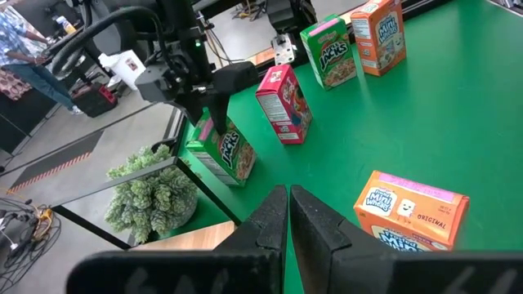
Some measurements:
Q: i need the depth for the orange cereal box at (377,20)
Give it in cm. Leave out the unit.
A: 43.5
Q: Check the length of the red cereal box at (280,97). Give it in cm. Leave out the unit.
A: 13.3
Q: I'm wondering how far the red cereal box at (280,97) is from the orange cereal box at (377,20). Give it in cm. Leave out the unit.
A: 21.3
